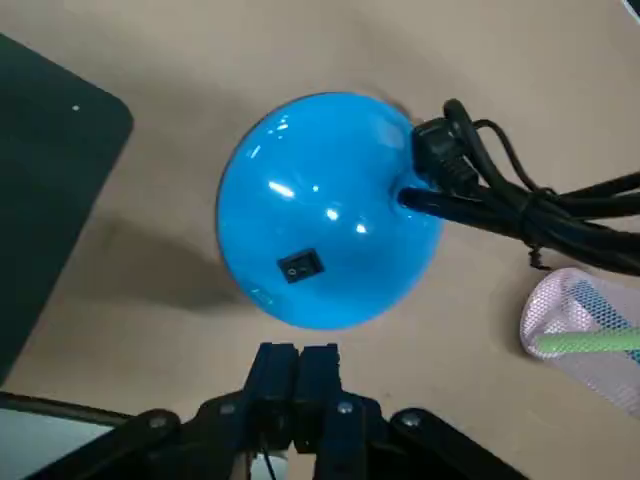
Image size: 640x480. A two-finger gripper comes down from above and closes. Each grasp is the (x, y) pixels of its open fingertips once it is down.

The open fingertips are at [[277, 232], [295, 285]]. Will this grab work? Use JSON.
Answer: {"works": true}

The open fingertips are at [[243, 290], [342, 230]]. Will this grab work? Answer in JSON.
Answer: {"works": true}

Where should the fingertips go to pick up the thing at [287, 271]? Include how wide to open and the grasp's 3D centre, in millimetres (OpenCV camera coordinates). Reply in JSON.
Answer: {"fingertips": [[277, 227], [307, 284]], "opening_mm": 37, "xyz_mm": [-17, 7, 211]}

